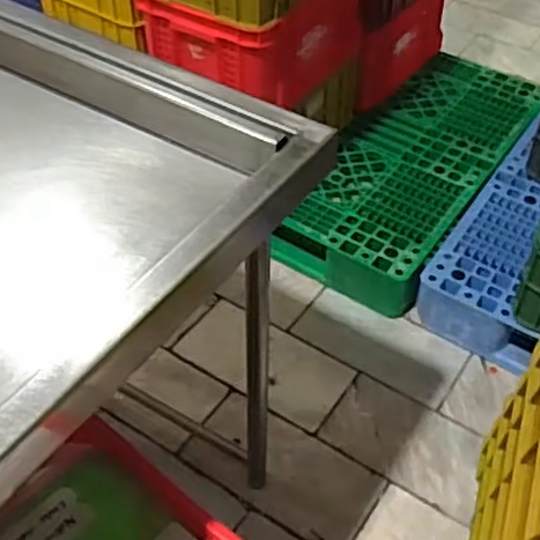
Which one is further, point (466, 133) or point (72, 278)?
point (466, 133)

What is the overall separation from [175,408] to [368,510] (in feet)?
1.480

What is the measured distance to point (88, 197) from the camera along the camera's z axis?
92.1 centimetres

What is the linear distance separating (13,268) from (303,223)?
106.7cm

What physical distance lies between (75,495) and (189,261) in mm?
412

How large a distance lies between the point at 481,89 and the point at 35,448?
1.952m

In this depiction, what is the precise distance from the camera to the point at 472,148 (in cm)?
204.7

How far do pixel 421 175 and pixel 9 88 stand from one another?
119.3 cm

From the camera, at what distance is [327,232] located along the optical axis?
1.803m

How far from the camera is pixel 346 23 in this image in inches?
73.13

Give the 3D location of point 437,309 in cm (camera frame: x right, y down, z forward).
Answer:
(39.3, 9.2, 171.4)

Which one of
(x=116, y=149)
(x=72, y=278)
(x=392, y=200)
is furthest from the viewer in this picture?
(x=392, y=200)

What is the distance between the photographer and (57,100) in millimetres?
1052

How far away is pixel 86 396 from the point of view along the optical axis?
2.274 ft

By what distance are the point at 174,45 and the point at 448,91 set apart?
0.976 metres

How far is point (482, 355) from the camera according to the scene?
5.615ft

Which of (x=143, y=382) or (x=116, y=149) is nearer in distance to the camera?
(x=116, y=149)

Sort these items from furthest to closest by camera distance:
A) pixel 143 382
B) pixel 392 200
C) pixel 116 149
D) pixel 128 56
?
pixel 392 200, pixel 143 382, pixel 128 56, pixel 116 149

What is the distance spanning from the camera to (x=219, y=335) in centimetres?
181.2

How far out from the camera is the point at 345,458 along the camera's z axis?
154.9 cm

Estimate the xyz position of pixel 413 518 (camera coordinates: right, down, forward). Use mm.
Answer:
(281, 486, 1451)

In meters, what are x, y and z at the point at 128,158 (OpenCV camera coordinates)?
(-0.182, -0.144, 0.964)
